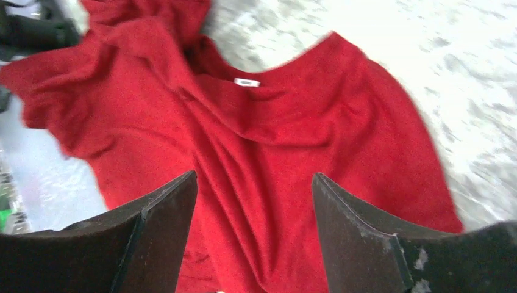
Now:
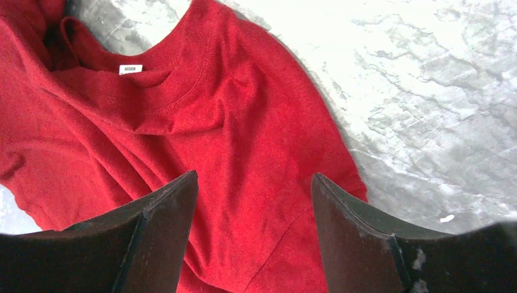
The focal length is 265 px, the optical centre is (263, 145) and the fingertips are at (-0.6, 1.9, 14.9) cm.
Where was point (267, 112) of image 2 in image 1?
[373, 140]
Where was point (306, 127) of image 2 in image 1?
[409, 160]
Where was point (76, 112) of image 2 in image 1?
[188, 111]
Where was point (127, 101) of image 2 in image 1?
[243, 108]
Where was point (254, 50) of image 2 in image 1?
[375, 86]
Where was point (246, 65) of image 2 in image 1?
[363, 97]
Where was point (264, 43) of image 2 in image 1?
[386, 81]
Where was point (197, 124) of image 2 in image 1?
[299, 140]
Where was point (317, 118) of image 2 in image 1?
[422, 154]
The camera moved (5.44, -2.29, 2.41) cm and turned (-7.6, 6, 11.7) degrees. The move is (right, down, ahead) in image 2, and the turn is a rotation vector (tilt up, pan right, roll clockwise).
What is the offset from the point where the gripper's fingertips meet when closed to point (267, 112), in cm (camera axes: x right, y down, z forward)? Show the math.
In image 1: (373, 140)
Lens distortion: small
Without the rotation = (373, 140) rotated by (7.6, -6, -11.7) degrees = (337, 86)
Shift in x = 337 - 267 = 70 px
Pixels from centre = 337 - 263 = 74 px
Depth = (focal length * move right - pixels from centre * move ahead) / shift = (265 * 5.44 - 74 * 2.41) / 70 = (1441.6 - 178.34) / 70 = 1263.26 / 70 = 18.0 cm
Right of the camera = (x - centre x) * depth / focal length = (267 - 263) * 18.0 / 265 = 0.3 cm
Down from the camera = (y - centre y) * depth / focal length = (112 - 145) * 18.0 / 265 = -2.2 cm
Offset = (right, down, depth) - fingertips = (0.3, -2.2, 18.0) - (-0.6, 1.9, 14.9) = (0.9, -4.1, 3.1) cm
Between the fingers? no
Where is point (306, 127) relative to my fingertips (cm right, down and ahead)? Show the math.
In image 1: (409, 160)
Lens distortion: small
Without the rotation = (409, 160) rotated by (7.6, -6, -11.7) degrees = (372, 99)
Shift in x = 372 - 306 = 66 px
Pixels from centre = 372 - 263 = 109 px
Depth = (focal length * move right - pixels from centre * move ahead) / shift = (265 * 5.44 - 109 * 2.41) / 66 = (1441.6 - 262.69) / 66 = 1178.91 / 66 = 17.9 cm
Right of the camera = (x - centre x) * depth / focal length = (306 - 263) * 17.9 / 265 = 2.9 cm
Down from the camera = (y - centre y) * depth / focal length = (127 - 145) * 17.9 / 265 = -1.2 cm
Offset = (right, down, depth) - fingertips = (2.9, -1.2, 17.9) - (-0.6, 1.9, 14.9) = (3.5, -3.1, 3.0) cm
Between the fingers? no
